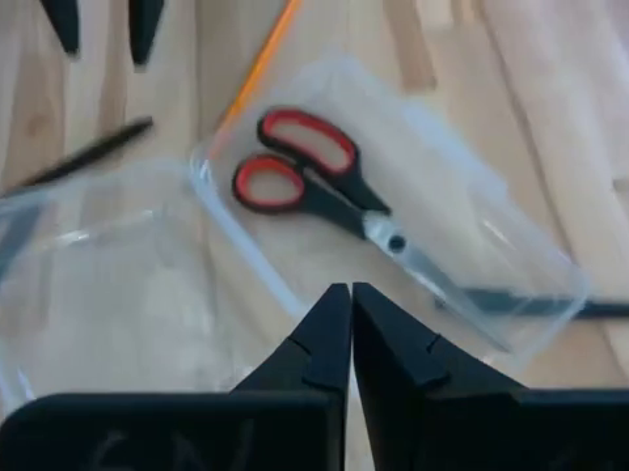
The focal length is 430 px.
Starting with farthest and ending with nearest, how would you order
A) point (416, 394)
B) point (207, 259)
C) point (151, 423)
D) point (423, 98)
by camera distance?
point (423, 98) > point (207, 259) > point (416, 394) > point (151, 423)

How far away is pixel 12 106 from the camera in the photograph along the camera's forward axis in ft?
1.007

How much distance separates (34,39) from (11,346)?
0.232 m

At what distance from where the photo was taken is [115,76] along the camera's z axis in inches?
12.16

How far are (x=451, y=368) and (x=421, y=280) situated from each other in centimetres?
18.6

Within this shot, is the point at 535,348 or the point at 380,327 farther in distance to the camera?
the point at 535,348

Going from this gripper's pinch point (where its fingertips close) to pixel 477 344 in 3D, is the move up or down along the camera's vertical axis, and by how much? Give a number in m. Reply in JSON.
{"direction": "down", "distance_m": 0.041}

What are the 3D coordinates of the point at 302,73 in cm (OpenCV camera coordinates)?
(-0.9, -11.3, 29.8)

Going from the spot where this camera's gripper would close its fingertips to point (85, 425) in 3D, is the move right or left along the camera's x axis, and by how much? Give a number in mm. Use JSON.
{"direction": "left", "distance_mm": 31}

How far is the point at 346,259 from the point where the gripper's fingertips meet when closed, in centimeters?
14.3

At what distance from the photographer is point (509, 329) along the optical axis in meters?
0.232

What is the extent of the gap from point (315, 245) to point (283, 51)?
148mm

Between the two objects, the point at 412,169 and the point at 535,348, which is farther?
the point at 412,169

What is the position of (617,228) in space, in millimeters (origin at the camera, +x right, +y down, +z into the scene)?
(178, -4, 246)

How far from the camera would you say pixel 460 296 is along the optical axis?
240 millimetres

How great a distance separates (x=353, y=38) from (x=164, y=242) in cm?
19.4

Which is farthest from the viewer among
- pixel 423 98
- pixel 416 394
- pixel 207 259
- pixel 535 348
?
pixel 423 98

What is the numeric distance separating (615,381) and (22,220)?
36.3 cm

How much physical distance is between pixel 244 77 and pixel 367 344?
0.262 meters

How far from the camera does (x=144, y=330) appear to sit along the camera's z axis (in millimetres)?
247

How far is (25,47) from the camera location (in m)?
0.325

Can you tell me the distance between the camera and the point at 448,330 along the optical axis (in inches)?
9.24

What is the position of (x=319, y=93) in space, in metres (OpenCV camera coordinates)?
(0.003, -0.097, 0.292)

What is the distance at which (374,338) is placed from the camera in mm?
79

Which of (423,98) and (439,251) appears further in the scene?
(423,98)

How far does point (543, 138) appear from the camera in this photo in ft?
0.882

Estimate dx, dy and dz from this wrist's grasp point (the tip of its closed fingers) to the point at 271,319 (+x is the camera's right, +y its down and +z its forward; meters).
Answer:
(-0.036, 0.030, 0.135)
